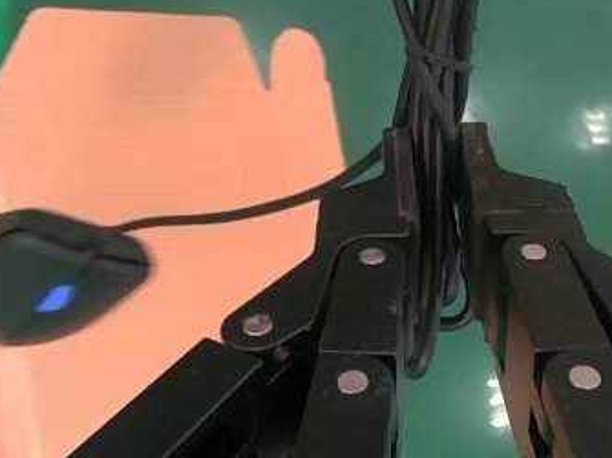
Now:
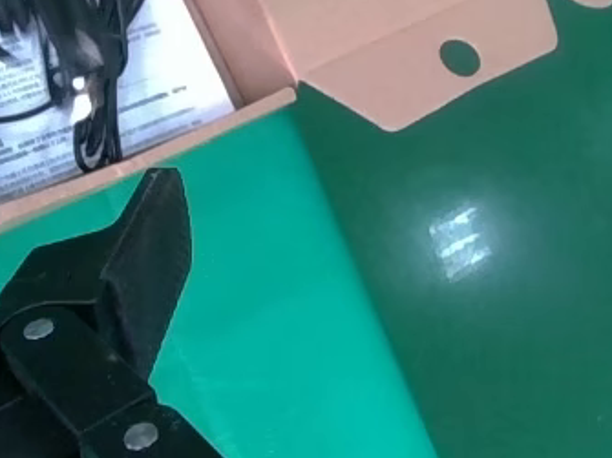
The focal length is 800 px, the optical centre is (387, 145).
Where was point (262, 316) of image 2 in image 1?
out of view
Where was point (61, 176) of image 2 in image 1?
out of view
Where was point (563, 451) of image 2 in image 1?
out of view
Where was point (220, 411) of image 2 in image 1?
out of view
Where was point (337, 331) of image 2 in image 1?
out of view
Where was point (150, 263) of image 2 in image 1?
on the gripper
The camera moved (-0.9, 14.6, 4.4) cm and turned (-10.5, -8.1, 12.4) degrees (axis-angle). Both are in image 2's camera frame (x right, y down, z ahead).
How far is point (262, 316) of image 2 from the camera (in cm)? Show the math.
In image 1: out of view, so can't triangulate
Depth ≈ 41.0 cm
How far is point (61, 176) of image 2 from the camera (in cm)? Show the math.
In image 1: out of view, so can't triangulate
Depth ≈ 37.0 cm
